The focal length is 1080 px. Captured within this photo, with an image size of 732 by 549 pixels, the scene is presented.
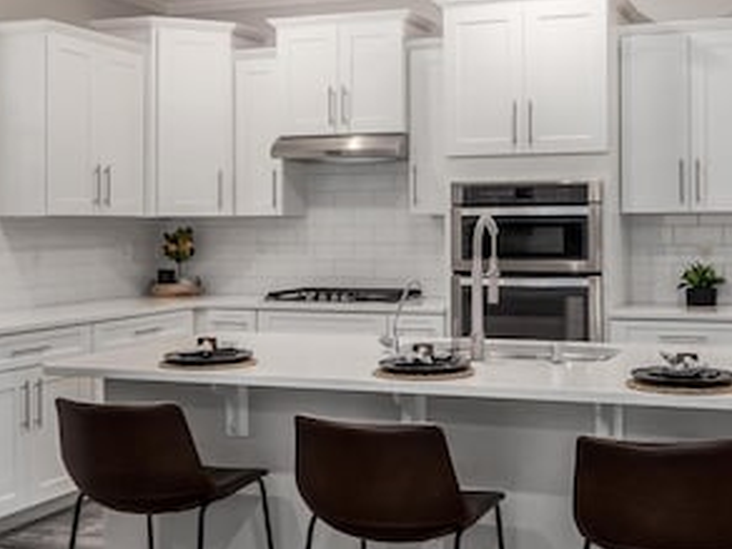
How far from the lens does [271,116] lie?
6.17 meters

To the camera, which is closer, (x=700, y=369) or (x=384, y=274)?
(x=700, y=369)

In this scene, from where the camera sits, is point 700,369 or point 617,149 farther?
point 617,149

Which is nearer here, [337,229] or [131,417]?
[131,417]

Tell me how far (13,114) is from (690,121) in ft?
11.0

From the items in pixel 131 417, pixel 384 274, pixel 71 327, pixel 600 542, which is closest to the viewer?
pixel 600 542

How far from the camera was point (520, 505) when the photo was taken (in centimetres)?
317

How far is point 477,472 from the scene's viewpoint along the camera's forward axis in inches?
127

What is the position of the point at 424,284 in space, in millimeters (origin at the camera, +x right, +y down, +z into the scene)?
(346, 56, 6254)

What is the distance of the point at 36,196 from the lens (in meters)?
5.43

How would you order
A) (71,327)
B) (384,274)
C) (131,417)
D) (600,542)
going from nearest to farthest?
(600,542), (131,417), (71,327), (384,274)

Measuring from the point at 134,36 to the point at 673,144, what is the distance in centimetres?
305

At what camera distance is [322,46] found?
5968 mm

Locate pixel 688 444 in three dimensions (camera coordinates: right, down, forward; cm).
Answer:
(75, 39, 247)

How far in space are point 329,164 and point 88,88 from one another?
1.46 m

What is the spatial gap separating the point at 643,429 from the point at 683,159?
265 cm

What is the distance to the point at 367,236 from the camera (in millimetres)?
6399

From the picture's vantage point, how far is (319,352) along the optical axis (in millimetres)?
3626

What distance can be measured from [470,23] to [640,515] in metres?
3.53

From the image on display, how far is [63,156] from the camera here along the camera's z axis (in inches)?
218

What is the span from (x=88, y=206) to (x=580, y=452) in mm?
3739

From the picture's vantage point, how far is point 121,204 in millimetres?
5952

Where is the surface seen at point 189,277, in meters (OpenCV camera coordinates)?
(-1.10, 0.01, 6.87)
